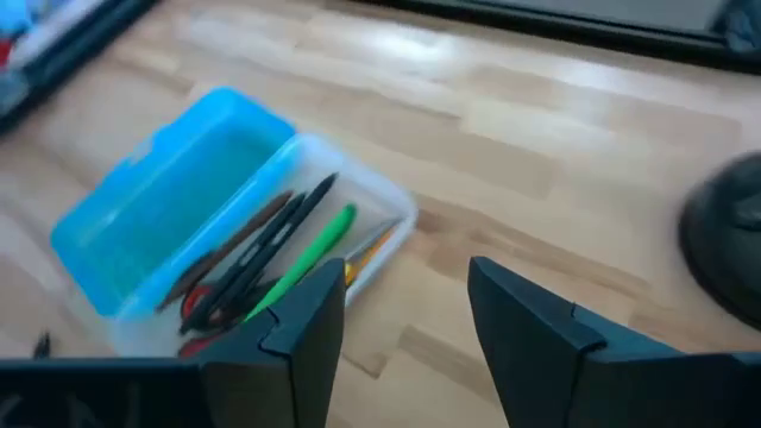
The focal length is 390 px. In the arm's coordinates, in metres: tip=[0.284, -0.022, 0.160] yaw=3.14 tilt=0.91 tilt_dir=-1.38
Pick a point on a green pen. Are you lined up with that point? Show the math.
Green pen: at (312, 252)
Where the gripper would land if lowered straight down: (461, 369)
Error right in the picture ≈ -0.103 m
Error up in the picture ≈ 0.085 m
Picture right, in the arm's axes = (cos(yaw), sin(yaw)) = (cos(3.14), sin(3.14)) = (-1.000, 0.002)
Picture up, in the arm's axes = (-sin(yaw), cos(yaw)) = (-0.002, -1.000)
Move = error right * picture right + error up * picture up = -0.103 * (-1.000, 0.002) + 0.085 * (-0.002, -1.000) = (0.103, -0.085) m
Target = tip + move = (0.284, -0.022) + (0.103, -0.085) = (0.387, -0.107) m
Distance to move = sqrt(0.103^2 + (-0.085)^2) = 0.134 m
Lined up (within 0.02 m)? 0.134 >= 0.02, so no
